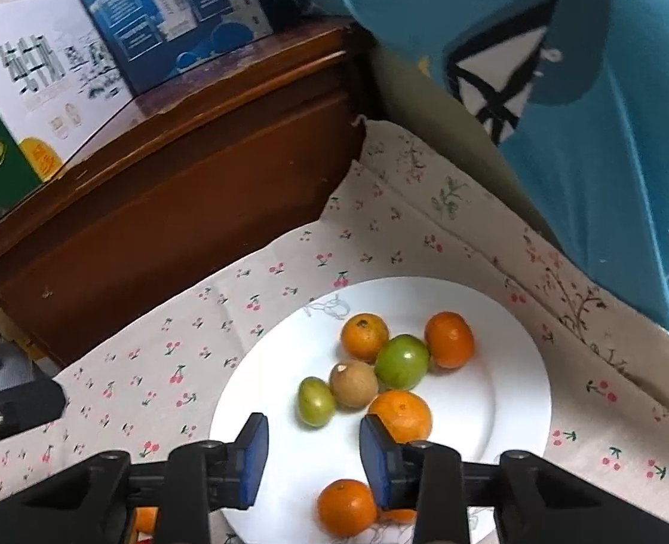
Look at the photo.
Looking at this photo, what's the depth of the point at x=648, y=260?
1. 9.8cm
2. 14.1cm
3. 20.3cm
2
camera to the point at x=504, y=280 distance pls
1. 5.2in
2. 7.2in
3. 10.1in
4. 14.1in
3
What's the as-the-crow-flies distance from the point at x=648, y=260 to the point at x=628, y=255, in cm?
1.0cm
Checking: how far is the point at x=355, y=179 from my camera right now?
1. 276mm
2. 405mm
2
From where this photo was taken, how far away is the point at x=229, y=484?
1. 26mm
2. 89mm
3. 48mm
2
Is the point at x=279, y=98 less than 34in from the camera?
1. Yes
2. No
1
